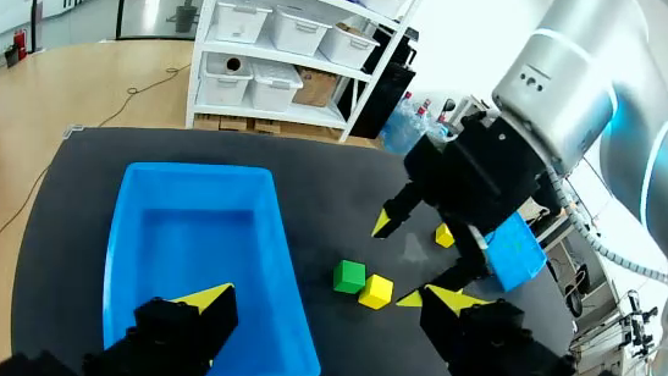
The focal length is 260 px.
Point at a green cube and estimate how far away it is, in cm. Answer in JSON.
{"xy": [349, 274], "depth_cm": 29.3}
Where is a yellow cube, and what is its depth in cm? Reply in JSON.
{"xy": [377, 293], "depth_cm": 28.8}
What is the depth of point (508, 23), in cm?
180.8
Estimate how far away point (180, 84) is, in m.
1.60
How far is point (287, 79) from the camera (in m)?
1.42
